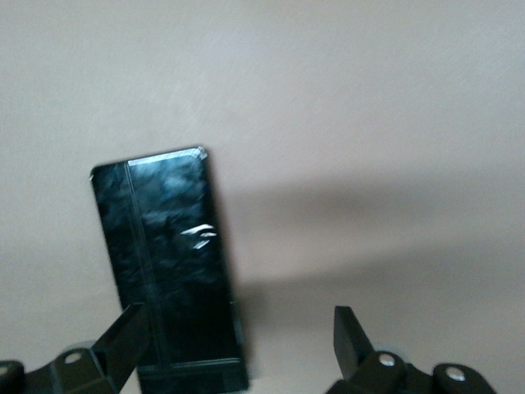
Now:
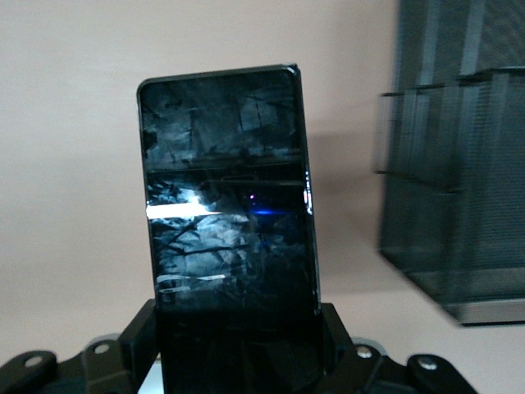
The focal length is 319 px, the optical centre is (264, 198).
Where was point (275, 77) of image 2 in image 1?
moved
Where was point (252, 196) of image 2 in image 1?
moved
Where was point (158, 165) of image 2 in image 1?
moved
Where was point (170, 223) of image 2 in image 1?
moved
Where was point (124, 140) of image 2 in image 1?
[343, 81]
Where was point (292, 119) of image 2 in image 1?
moved
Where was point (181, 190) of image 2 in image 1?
moved
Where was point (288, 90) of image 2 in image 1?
moved
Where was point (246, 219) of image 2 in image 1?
moved
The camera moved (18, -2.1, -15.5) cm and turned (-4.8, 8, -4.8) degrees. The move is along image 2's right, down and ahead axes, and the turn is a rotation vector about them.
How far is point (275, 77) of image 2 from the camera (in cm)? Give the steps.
In image 1: it moved, so can't triangulate
Depth by eye ≈ 13.5 cm
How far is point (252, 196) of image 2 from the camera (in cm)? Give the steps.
In image 1: it moved, so can't triangulate
Depth by eye ≈ 14.0 cm
